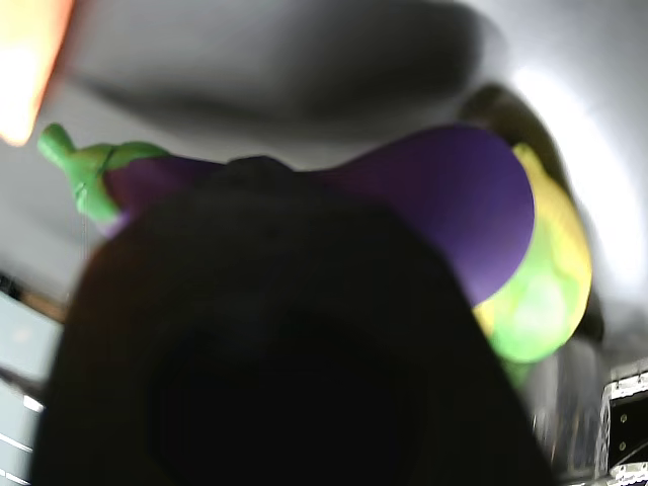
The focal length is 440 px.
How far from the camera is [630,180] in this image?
0.117 m

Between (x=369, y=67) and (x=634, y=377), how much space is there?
38.4cm

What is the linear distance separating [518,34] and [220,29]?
0.258ft

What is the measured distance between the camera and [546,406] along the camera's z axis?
180 mm

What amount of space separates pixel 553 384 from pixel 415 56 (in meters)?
0.175

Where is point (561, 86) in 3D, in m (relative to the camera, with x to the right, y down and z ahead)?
(0.068, -0.044, 0.096)

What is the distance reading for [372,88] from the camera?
115mm

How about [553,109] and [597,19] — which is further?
[553,109]

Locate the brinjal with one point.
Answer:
(456, 201)

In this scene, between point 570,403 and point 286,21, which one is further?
point 570,403

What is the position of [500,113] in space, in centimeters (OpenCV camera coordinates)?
(5.4, -3.8, 11.2)

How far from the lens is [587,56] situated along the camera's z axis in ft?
0.279

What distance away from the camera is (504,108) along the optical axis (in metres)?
0.110

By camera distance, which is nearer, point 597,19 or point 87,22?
point 597,19

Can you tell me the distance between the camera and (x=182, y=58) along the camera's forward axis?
0.379 feet

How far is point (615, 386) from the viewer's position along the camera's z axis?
312mm

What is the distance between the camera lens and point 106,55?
116mm
